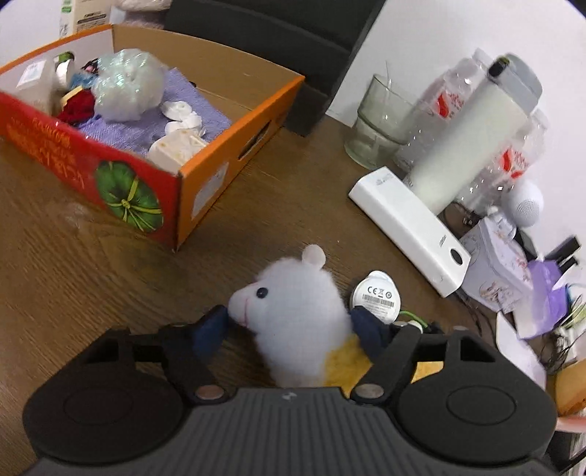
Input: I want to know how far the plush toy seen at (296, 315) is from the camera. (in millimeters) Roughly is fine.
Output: About 129 millimetres
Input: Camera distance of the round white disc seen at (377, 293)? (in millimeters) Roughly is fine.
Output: About 196 millimetres
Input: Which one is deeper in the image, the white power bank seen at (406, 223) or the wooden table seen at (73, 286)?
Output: The white power bank
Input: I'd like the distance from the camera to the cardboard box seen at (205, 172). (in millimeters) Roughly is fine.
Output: About 145 millimetres
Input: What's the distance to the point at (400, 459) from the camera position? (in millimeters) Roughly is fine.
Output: About 36 millimetres
